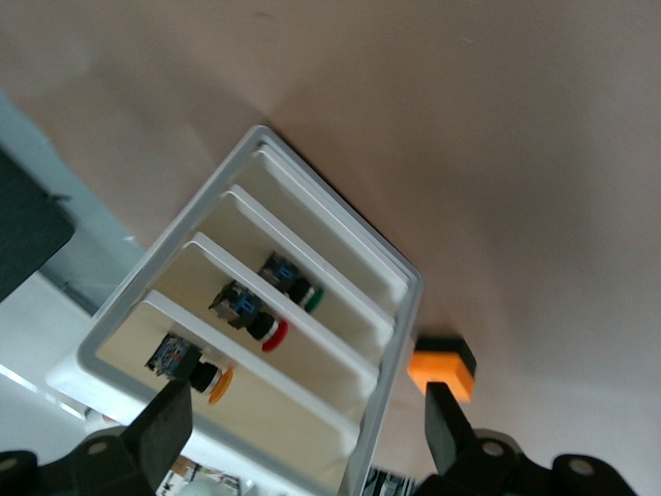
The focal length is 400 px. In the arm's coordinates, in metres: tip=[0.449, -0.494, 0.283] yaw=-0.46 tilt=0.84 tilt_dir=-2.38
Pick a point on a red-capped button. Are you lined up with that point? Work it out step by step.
Red-capped button: pixel (248, 312)
Spot straight below the gripper: (438, 83)
Gap right in the picture ≈ -0.125 m
Gap up in the picture ≈ -0.176 m
Picture right, in the arm's axes = (cos(yaw), sin(yaw)) = (cos(-0.46), sin(-0.46)) = (0.896, -0.444)
Picture up, in the arm's axes = (-sin(yaw), cos(yaw)) = (0.444, 0.896)
Move = gap right * picture right + gap up * picture up = -0.125 * (0.896, -0.444) + (-0.176) * (0.444, 0.896) = (-0.190, -0.102) m
New position = tip + move = (0.449, -0.494) + (-0.190, -0.102) = (0.259, -0.596) m
Distance to move = sqrt((-0.190)^2 + (-0.102)^2) = 0.216 m
Lined up (within 0.02 m)? 0.216 >= 0.02, so no
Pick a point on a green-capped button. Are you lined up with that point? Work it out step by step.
Green-capped button: pixel (289, 282)
Spot straight below the gripper: (438, 83)
Gap right in the picture ≈ -0.113 m
Gap up in the picture ≈ -0.205 m
Picture right, in the arm's axes = (cos(yaw), sin(yaw)) = (cos(-0.46), sin(-0.46)) = (0.896, -0.444)
Picture up, in the arm's axes = (-sin(yaw), cos(yaw)) = (0.444, 0.896)
Move = gap right * picture right + gap up * picture up = -0.113 * (0.896, -0.444) + (-0.205) * (0.444, 0.896) = (-0.192, -0.134) m
New position = tip + move = (0.449, -0.494) + (-0.192, -0.134) = (0.257, -0.628) m
Distance to move = sqrt((-0.192)^2 + (-0.134)^2) = 0.234 m
Lined up (within 0.02 m)? 0.234 >= 0.02, so no
